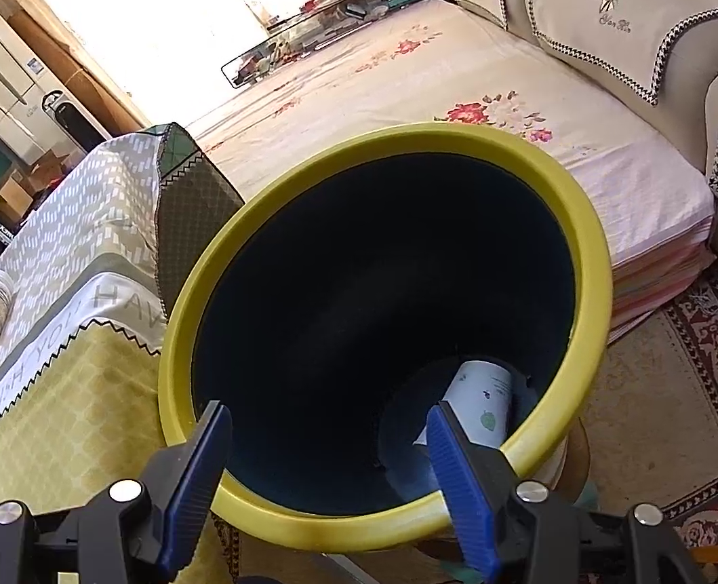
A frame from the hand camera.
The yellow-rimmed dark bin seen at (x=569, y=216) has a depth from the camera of 15.7 cm.
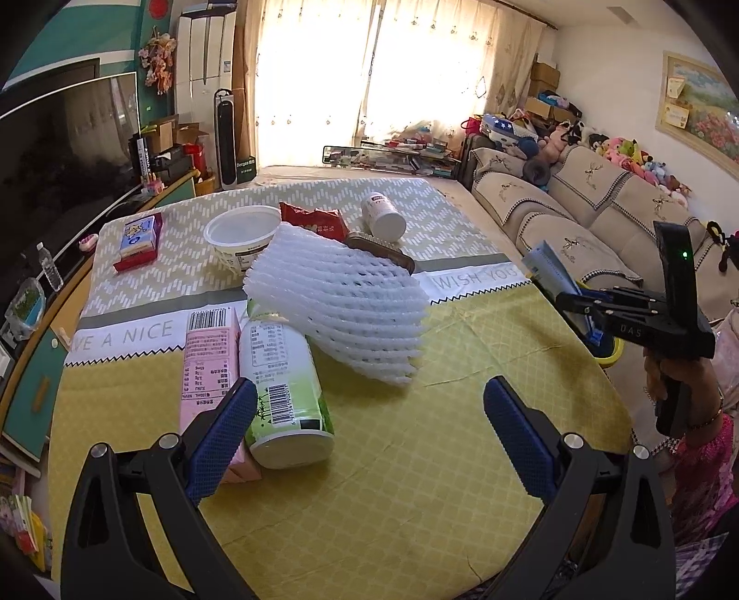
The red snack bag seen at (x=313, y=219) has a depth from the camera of 28.3 cm.
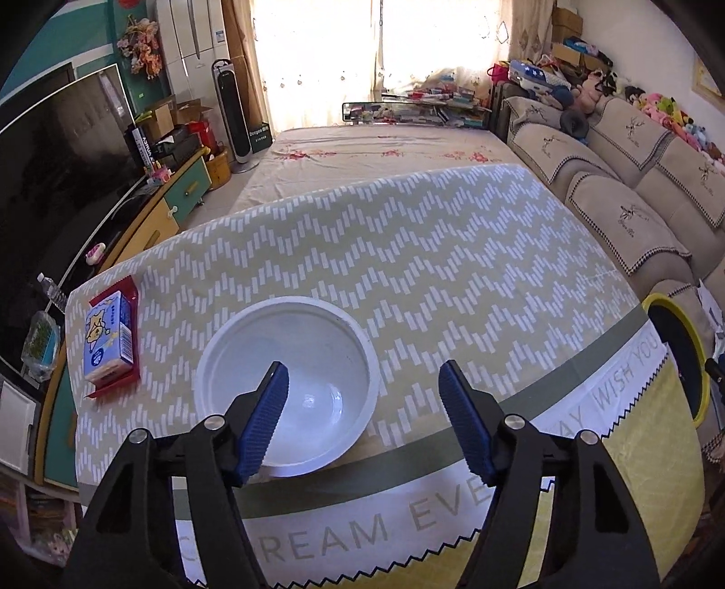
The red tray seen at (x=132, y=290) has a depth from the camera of 21.3 cm.
